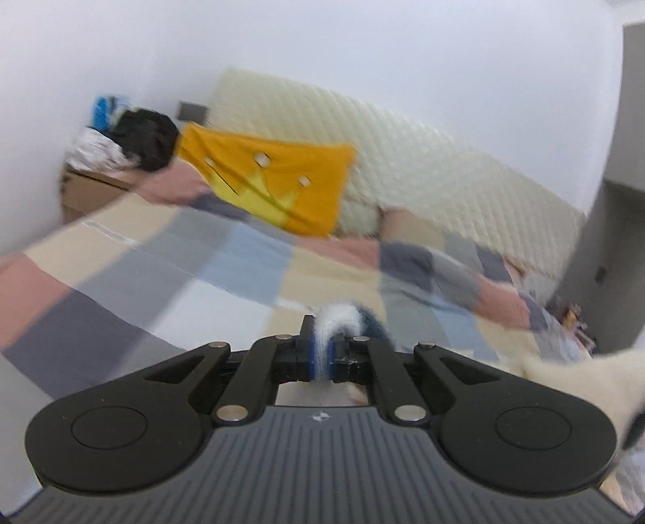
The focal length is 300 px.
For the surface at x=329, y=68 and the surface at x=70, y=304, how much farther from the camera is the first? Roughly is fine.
74 centimetres.
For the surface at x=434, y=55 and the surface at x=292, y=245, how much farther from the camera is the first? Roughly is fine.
22 centimetres.
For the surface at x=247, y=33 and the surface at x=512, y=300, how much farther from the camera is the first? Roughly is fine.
17 centimetres.
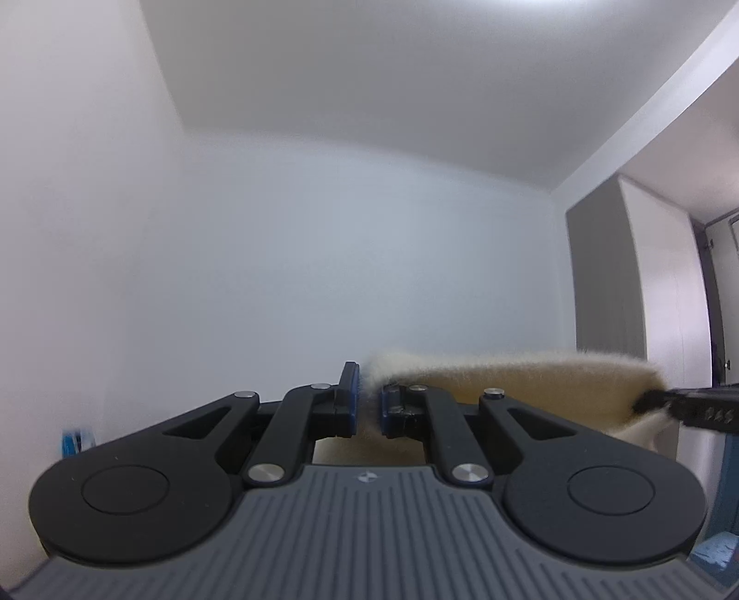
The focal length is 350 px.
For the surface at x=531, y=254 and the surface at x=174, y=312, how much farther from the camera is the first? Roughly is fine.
37 centimetres.
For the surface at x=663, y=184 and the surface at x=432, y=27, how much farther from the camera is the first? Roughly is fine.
24 centimetres.
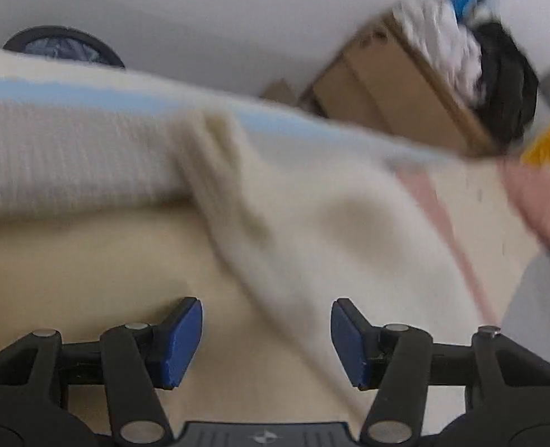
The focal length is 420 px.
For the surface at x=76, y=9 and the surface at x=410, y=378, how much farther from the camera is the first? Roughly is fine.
61 centimetres.
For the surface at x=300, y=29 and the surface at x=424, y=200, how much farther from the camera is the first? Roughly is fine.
57 centimetres.
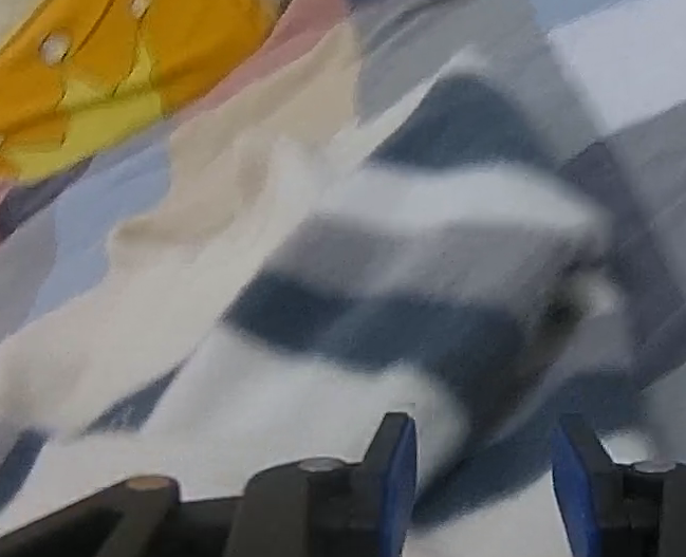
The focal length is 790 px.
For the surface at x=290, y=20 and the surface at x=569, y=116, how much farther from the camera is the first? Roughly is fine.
45 centimetres.
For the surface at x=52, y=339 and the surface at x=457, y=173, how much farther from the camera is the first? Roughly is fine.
23 centimetres.
